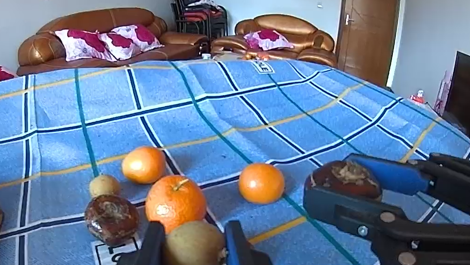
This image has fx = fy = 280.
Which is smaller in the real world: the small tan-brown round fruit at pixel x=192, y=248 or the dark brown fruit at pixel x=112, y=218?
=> The small tan-brown round fruit
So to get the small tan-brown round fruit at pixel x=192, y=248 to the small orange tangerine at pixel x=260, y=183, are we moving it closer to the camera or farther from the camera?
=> Farther
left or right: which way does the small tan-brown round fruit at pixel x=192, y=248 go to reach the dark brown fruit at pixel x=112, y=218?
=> Left
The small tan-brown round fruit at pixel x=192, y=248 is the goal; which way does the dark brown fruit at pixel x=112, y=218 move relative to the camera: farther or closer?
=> Closer
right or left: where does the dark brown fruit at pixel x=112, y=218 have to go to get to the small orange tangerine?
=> Right
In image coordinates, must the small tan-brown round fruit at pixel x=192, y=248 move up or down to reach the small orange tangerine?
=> Up
